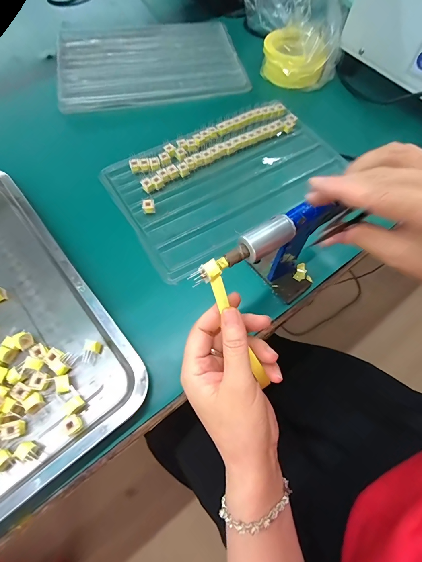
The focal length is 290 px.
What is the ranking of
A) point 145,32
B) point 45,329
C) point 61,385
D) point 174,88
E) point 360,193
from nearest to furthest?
point 360,193 < point 61,385 < point 45,329 < point 174,88 < point 145,32

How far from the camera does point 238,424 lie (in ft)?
0.683

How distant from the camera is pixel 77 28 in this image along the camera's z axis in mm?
569

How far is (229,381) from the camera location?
0.701ft

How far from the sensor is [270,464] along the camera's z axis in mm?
221

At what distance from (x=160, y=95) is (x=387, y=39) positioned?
1.204ft

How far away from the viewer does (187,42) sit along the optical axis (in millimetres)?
548

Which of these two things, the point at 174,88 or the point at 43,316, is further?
the point at 174,88

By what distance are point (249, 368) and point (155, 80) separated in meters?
0.520

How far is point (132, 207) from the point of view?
394 millimetres

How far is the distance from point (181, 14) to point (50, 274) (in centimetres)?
67.3

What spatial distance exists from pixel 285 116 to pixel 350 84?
16.7 cm

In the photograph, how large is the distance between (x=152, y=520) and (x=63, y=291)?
867 millimetres

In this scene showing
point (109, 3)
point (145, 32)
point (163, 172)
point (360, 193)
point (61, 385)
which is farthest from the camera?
point (109, 3)

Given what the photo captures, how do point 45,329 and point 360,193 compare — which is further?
point 45,329

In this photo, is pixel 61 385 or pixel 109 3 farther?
pixel 109 3

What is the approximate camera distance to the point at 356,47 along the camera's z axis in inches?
19.64

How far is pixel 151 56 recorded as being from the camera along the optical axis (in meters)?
0.534

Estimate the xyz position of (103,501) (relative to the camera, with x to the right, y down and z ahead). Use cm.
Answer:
(-29.3, 60.2, 78.1)

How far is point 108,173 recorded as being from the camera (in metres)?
0.417

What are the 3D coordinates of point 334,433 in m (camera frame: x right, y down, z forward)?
(0.173, 0.215, 0.405)

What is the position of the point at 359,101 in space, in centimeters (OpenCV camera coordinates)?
(26.3, -31.9, 52.4)

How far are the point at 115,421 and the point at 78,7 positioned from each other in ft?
2.656
